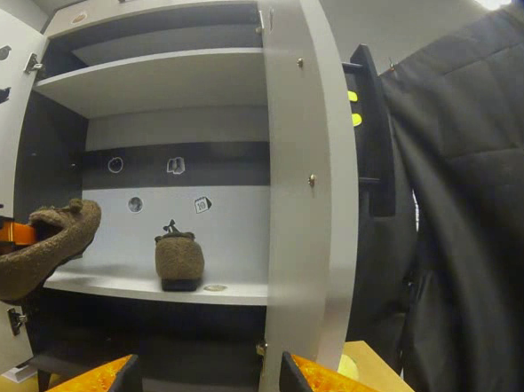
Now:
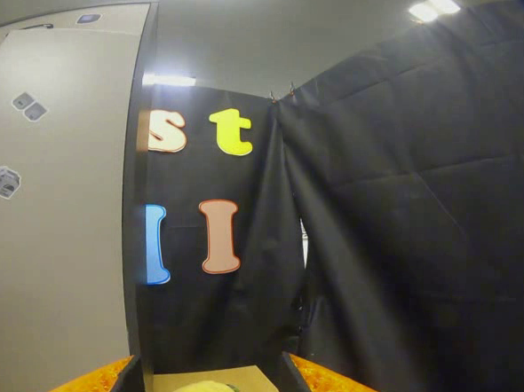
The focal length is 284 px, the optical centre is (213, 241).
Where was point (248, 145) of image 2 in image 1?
[357, 117]
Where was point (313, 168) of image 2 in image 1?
[425, 140]
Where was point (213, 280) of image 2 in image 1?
hidden
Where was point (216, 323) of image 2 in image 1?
hidden
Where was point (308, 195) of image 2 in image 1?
[422, 168]
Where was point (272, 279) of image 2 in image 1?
[385, 252]
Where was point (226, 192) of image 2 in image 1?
hidden
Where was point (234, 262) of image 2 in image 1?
hidden
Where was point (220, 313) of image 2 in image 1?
hidden
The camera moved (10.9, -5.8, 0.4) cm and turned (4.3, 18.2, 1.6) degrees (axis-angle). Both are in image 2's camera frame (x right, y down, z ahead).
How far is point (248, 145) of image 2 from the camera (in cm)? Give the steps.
In image 1: (357, 117)
Lens distortion: too large to triangulate
Depth ≈ 113.7 cm
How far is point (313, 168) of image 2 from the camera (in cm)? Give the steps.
In image 1: (425, 140)
Lens distortion: too large to triangulate
Depth ≈ 100.7 cm
